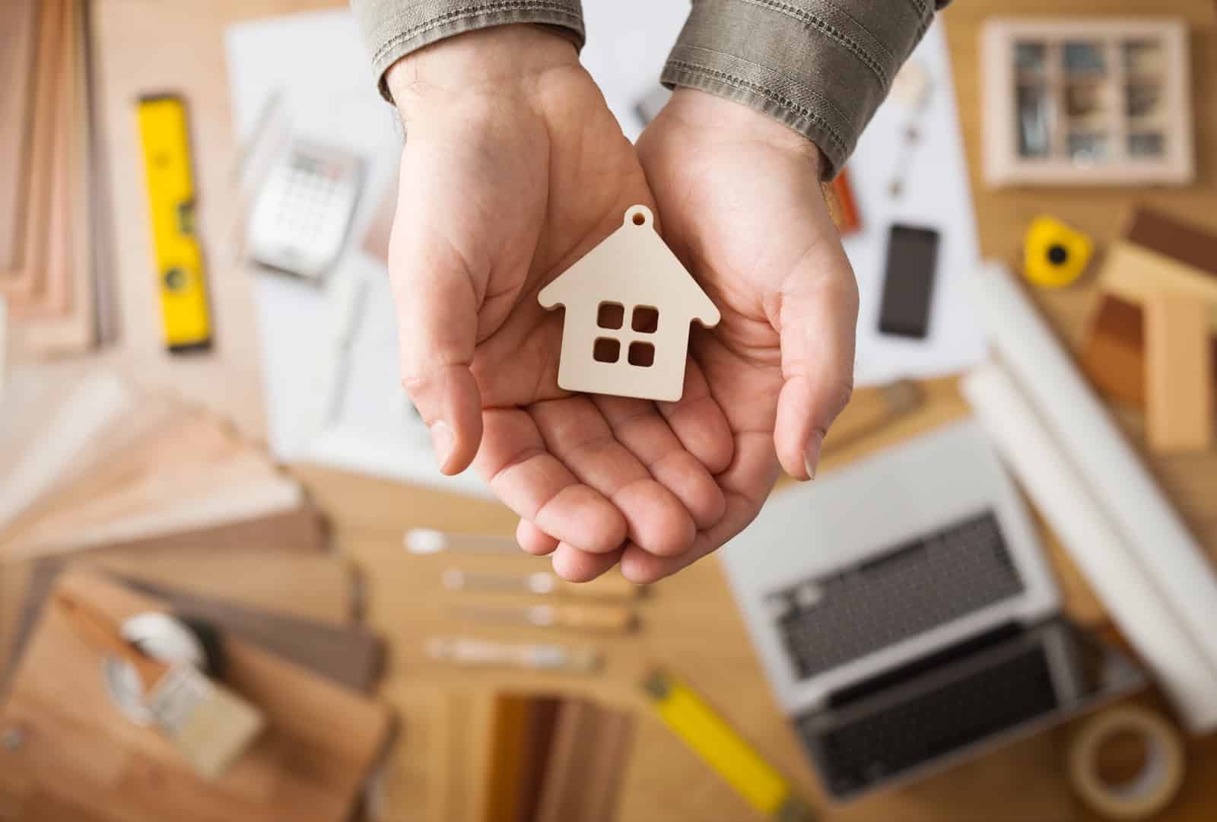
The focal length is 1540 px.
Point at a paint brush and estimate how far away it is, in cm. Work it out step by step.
Position in the image: (176, 697)
Edge pixels: (58, 595), (240, 753)
Apparent size = sqrt((240 - 58)^2 + (753 - 595)^2) = 241 px
Actual size ≈ 20.9 cm
Distance from the camera = focal length * actual size / apparent size = 1540 * 20.9 / 241 = 133.6 cm
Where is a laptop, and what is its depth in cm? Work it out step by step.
Position in the image: (913, 614)
Edge pixels: (760, 519), (1077, 709)
Apparent size = sqrt((1077 - 760)^2 + (709 - 519)^2) = 370 px
Actual size ≈ 33.2 cm
Distance from the camera = focal length * actual size / apparent size = 1540 * 33.2 / 370 = 138.2 cm
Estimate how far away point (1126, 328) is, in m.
1.383
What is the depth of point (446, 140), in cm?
102.0
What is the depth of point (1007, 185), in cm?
139.9
